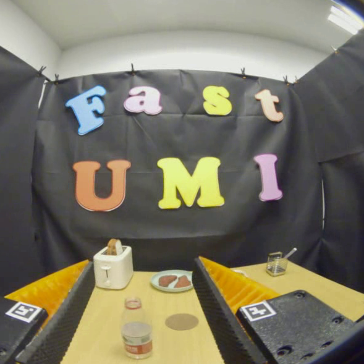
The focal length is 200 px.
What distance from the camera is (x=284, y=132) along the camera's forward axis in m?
1.15

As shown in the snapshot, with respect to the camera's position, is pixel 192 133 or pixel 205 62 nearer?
pixel 192 133

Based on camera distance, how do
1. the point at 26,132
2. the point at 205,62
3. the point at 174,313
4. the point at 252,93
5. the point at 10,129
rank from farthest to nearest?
1. the point at 205,62
2. the point at 252,93
3. the point at 26,132
4. the point at 10,129
5. the point at 174,313

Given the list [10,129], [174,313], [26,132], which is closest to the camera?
[174,313]

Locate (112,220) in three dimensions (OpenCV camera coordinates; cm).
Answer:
(-35.6, 23.7, 98.0)

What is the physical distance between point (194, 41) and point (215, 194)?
199.2 cm

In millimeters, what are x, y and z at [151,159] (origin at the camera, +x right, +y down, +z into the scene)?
(-163, -139, 1069)

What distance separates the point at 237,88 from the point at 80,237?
58.63 inches

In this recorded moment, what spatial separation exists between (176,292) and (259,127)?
44.29 inches

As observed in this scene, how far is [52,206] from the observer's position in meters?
0.91

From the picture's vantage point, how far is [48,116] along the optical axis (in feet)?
3.17

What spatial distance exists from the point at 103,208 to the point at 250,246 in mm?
855

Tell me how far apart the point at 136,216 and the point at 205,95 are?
957 millimetres

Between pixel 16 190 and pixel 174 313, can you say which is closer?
pixel 174 313

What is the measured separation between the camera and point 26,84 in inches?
30.32

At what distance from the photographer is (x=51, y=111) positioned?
98.6 centimetres

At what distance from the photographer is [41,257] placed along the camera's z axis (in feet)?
2.79

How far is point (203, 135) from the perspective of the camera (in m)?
1.13

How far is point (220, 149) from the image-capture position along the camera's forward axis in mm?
1130

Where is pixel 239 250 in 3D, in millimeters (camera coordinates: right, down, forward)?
(338, 430, 1026)

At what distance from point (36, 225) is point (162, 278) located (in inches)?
30.05

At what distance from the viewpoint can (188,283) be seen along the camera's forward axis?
2.396 feet

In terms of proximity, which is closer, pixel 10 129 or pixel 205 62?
pixel 10 129
